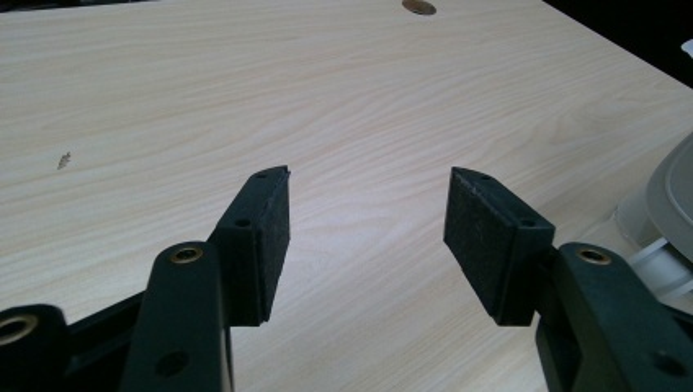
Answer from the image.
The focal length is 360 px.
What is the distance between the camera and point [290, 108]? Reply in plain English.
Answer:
The distance between the lens and point [290, 108] is 31.5 cm.
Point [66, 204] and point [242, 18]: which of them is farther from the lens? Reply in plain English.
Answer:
From the camera's viewpoint, the farther of point [66, 204] and point [242, 18] is point [242, 18].
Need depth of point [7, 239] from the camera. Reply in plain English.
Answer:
Point [7, 239] is at a depth of 20.5 cm.
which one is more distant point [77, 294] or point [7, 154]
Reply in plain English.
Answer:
Between point [77, 294] and point [7, 154], the more distant from the lens is point [7, 154].
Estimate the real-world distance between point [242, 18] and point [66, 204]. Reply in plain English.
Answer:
In the real scene, point [242, 18] and point [66, 204] are separated by 27.5 cm, point to point.
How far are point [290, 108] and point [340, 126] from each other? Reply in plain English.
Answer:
The 3D distance between point [290, 108] and point [340, 126] comes to 4.8 cm.
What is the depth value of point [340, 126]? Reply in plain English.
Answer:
The range from the camera to point [340, 126] is 31.2 cm.
